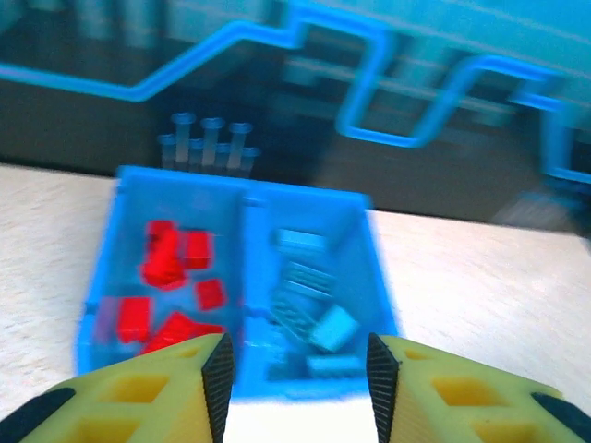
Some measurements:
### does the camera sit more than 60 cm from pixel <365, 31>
No

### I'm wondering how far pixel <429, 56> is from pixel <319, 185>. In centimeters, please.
approx 24.4 cm

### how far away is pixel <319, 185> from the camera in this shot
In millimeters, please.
That's 583 mm.

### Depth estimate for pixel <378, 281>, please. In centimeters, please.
I'd say 41.3 cm.

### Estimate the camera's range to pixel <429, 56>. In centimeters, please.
I'd estimate 41.6 cm.

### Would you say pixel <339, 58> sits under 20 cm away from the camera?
No

